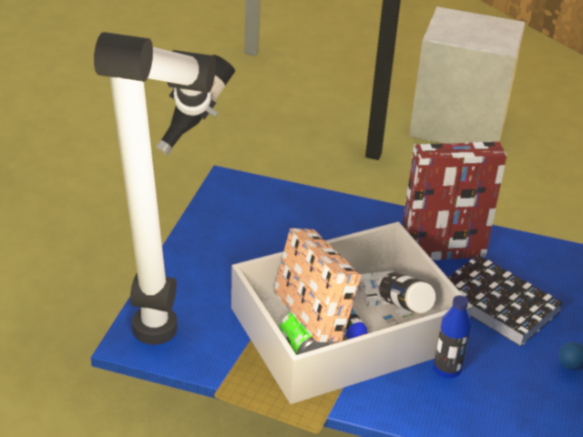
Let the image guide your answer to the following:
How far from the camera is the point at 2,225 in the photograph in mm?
3470

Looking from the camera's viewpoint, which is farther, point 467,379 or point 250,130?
point 250,130

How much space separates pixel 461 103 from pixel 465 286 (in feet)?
5.563

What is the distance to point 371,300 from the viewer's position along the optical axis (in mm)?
2262

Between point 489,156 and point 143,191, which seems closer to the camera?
point 143,191

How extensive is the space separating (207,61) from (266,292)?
56.7 cm

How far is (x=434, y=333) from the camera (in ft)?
6.924

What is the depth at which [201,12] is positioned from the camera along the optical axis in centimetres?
476.8

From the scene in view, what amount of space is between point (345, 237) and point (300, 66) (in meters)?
2.257

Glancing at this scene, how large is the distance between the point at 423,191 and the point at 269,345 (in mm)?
500

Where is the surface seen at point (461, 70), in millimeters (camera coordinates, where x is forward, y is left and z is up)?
(3794, -616, 537)

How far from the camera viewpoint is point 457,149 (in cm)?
226.3

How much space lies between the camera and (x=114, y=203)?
359.5 centimetres

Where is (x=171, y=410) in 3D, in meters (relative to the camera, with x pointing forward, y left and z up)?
(2.867, 0.328, -0.526)

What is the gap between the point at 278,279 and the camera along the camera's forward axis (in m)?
2.181

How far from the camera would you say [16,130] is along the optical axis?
392.3cm

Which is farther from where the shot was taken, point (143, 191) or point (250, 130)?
point (250, 130)
